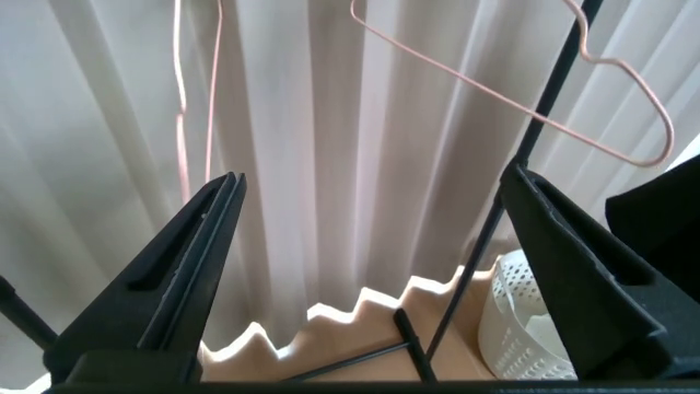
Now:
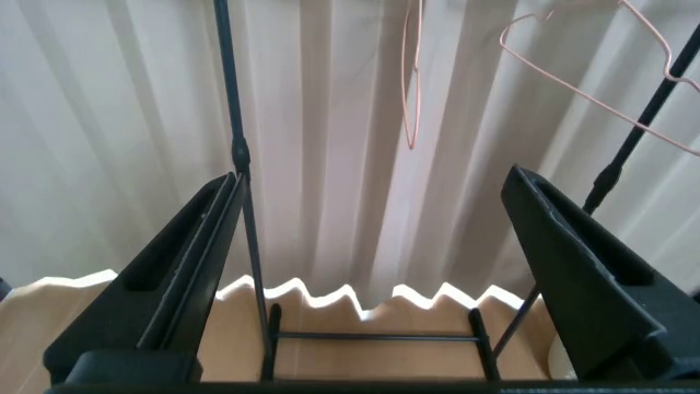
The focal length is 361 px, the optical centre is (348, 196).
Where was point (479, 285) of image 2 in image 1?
[398, 285]
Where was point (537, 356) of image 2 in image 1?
[468, 343]
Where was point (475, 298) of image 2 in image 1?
[397, 296]
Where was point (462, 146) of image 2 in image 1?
[343, 151]
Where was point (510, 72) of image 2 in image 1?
[379, 56]
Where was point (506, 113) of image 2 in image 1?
[387, 103]
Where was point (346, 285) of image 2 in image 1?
[253, 323]
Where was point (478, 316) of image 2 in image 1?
[404, 316]
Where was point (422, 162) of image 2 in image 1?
[301, 178]
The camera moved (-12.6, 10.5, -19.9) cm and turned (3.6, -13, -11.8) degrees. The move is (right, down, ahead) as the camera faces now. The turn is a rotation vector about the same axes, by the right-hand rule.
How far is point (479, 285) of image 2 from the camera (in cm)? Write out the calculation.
Same point in image 1: (398, 285)
Lens distortion: small
Without the rotation = (398, 285) rotated by (-3.6, 13, 11.8) degrees = (463, 333)
Shift in y = 333 - 285 = 48 px
Pixels from centre = 333 - 196 = 137 px
Depth = (focal length * move down - pixels from centre * move ahead) / shift = (361 * 10.5 - 137 * (-19.9)) / 48 = (3790.5 - (-2726.3)) / 48 = 6516.8 / 48 = 135.8 cm
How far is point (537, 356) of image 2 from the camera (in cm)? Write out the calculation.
Same point in image 1: (468, 343)
Lens distortion: small
Without the rotation = (468, 343) rotated by (-3.6, 13, 11.8) degrees = (532, 421)
Shift in y = 421 - 356 = 65 px
Pixels from centre = 421 - 196 = 225 px
Depth = (focal length * move down - pixels from centre * move ahead) / shift = (361 * 10.5 - 225 * (-19.9)) / 65 = (3790.5 - (-4477.5)) / 65 = 8268 / 65 = 127.2 cm
